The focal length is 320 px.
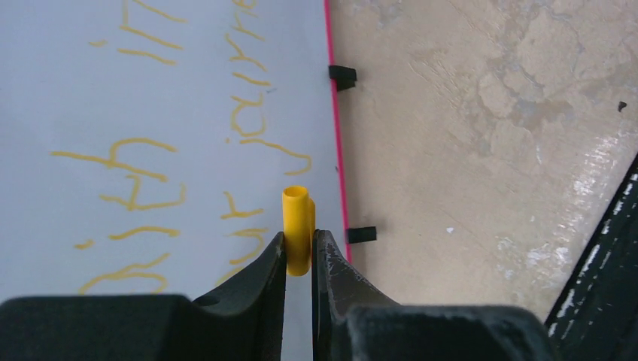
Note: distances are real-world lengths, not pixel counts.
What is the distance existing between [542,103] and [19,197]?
15.14 inches

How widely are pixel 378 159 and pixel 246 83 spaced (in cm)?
14.5

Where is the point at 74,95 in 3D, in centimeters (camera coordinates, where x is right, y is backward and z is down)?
(-15.7, -20.2, -5.5)

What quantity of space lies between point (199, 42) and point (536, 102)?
0.950 ft

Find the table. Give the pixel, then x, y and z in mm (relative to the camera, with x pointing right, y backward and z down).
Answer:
[489,113], at (152, -295, -65)

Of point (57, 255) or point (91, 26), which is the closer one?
point (57, 255)

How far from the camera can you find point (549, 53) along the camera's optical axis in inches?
11.17

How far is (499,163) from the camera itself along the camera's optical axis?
28.7 cm

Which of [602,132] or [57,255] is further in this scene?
[602,132]

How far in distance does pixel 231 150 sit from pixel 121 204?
84 millimetres

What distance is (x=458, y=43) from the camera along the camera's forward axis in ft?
1.020

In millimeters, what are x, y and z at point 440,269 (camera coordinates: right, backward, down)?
(106, -294, 78)

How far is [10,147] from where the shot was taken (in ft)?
0.594

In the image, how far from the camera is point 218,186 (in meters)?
0.241

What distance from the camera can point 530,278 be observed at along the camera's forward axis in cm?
27.0

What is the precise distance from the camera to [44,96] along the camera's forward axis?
193mm

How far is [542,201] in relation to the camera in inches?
10.74

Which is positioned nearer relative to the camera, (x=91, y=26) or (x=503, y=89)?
(x=91, y=26)

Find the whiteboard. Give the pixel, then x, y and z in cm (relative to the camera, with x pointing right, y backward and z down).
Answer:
(68, 82), at (-16.0, -20.1, -6.4)
